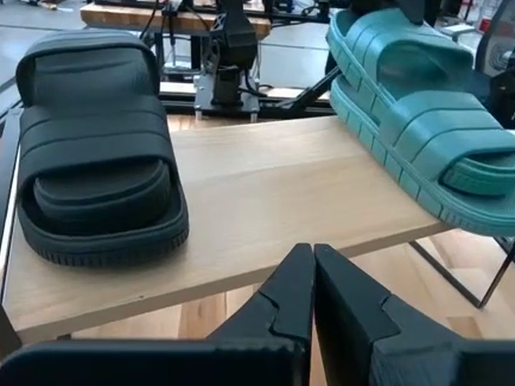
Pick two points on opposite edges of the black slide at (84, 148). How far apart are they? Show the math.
Real size ~ 8.5 cm
Opposite edges: (20, 153), (169, 142)
Apparent size = sqrt((169 - 20)**2 + (153 - 142)**2) = 149 px
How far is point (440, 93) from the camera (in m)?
0.327
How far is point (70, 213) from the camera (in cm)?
19.8
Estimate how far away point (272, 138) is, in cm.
37.1
